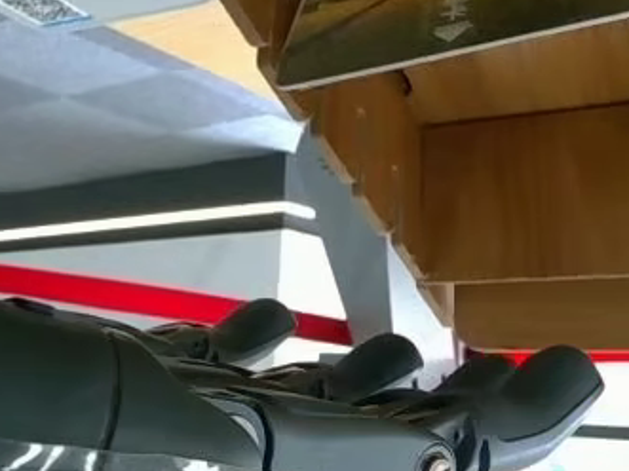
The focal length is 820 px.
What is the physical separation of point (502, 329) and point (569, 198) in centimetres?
4.7

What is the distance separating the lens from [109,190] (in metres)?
3.924

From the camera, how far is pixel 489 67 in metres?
0.213

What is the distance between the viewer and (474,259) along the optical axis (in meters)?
0.224

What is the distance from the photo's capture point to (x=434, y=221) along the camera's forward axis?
0.761 feet

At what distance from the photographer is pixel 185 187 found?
370.5 centimetres

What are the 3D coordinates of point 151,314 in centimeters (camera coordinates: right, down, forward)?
(-20.2, 9.7, 105.5)

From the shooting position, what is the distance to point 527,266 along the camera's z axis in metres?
0.218

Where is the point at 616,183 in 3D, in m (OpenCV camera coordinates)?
(0.081, -0.014, 0.212)

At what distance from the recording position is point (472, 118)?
0.232m

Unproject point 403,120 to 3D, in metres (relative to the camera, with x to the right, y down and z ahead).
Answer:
(0.025, -0.032, 0.227)

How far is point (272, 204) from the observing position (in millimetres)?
3456

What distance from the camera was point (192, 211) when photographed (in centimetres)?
364.3
